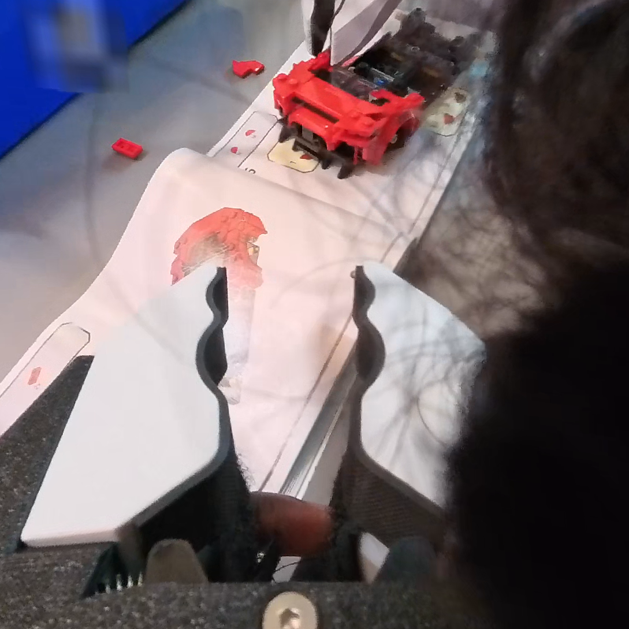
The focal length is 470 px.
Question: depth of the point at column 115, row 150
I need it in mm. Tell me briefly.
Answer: 260 millimetres, roughly.

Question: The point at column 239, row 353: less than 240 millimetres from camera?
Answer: Yep.

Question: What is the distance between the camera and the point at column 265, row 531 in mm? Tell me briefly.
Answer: Depth: 166 millimetres.

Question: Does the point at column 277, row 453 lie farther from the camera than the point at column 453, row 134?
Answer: Nope.

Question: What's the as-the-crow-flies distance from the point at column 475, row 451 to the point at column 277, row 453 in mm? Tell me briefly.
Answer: Roughly 116 millimetres in a straight line.

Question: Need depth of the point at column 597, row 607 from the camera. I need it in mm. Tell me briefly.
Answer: Somewhere near 56 millimetres.

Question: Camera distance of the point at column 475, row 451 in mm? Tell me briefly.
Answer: It's roughly 75 millimetres from the lens.

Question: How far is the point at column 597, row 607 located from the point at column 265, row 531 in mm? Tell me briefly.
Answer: I'd say 128 millimetres.

